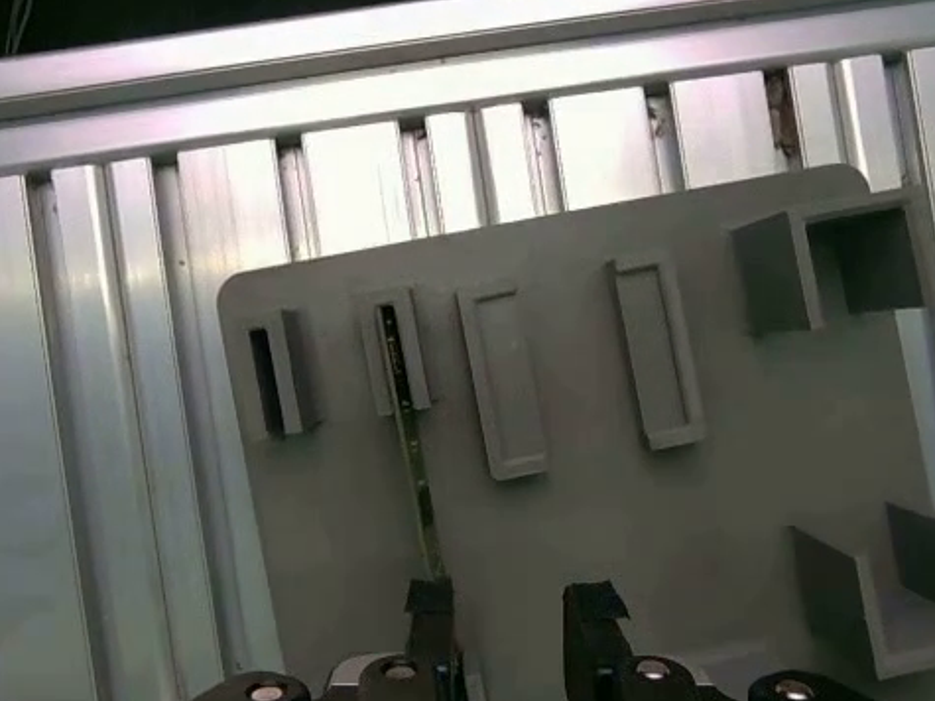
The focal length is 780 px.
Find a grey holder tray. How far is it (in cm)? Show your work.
Position in the image: (624, 428)
Edges: (269, 565), (918, 448)
Apparent size = √((918 - 269)² + (565 - 448)²) = 659 px
True size ≈ 20.6 cm
Distance from the camera = focal length × true size / apparent size = 780 × 20.6 / 659 = 24.4 cm
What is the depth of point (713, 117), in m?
0.252
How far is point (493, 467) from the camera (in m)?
0.229
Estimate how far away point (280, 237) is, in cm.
24.7
